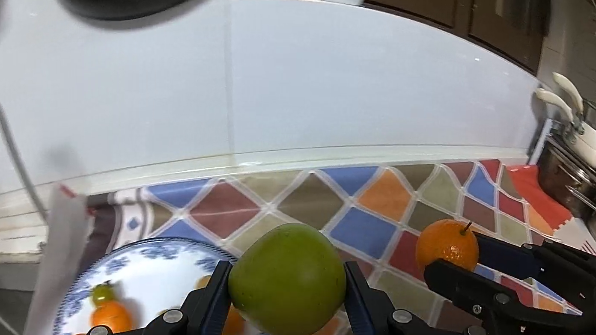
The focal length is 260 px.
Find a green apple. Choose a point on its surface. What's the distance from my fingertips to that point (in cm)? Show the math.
Where the fingertips would meet: pixel (286, 267), depth ≈ 13.1 cm
Green apple: pixel (288, 279), depth ≈ 9.5 cm
Ahead = object depth - fingertip depth = 9.5 - 13.1 = -3.6 cm
Right of the fingertips ≈ 0.1 cm
Down from the fingertips ≈ -0.5 cm
Total distance = √(ahead² + right² + down²) = √((-3.6)² + 0.1² + (-0.5)²) = 3.6 cm
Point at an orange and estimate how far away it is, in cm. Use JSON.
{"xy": [447, 245], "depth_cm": 13.0}
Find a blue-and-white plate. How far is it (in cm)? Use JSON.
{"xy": [154, 280], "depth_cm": 23.0}
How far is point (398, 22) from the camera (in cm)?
24.7
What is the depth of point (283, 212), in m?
0.325
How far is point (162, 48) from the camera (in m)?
0.216
